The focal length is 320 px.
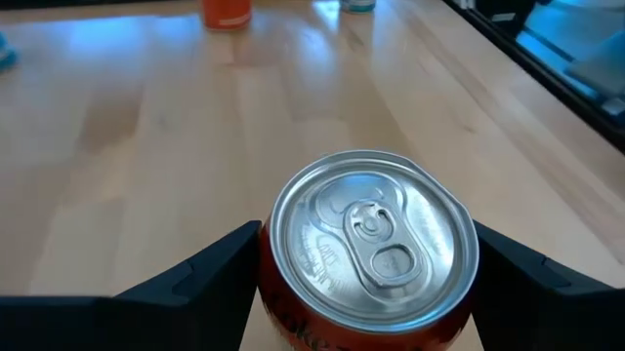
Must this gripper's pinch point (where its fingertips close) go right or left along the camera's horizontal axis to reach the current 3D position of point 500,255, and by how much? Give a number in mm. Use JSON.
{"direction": "right", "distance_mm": 35}

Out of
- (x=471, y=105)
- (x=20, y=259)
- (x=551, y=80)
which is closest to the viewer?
(x=20, y=259)

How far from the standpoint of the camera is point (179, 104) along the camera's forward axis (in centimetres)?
30.7

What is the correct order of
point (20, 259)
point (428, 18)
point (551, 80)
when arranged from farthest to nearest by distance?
point (428, 18), point (551, 80), point (20, 259)

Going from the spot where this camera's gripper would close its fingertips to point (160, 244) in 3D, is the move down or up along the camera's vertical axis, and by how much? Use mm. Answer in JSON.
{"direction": "down", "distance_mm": 25}

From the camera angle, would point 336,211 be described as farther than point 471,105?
No

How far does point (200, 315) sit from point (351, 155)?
0.194 ft

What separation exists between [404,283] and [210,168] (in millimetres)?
215

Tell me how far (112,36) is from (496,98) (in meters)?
0.45

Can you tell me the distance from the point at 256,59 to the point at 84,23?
244mm

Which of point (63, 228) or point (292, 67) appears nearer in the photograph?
point (63, 228)

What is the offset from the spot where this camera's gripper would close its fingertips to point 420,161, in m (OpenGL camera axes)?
(0.079, 0.034, -0.158)

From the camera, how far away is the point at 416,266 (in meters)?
0.07

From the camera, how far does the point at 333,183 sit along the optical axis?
0.09 meters

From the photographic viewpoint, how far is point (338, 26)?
420mm

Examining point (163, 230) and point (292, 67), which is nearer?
point (163, 230)

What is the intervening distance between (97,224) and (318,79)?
24.2 cm

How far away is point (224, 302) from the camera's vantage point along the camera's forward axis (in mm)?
71

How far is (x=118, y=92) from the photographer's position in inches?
12.49

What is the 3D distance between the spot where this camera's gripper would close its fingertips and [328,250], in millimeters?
32

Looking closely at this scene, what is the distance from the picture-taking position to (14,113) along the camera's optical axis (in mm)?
292

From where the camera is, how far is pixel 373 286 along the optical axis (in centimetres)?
7.3

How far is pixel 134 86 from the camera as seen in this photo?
0.32m

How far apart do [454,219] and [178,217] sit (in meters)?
0.20

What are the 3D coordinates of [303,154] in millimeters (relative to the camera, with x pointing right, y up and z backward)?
(-10, 21, -269)

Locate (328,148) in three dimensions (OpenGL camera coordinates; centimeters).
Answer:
(1.1, 2.6, -27.4)

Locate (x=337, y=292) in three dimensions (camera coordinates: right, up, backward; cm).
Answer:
(0.5, -2.6, -7.2)
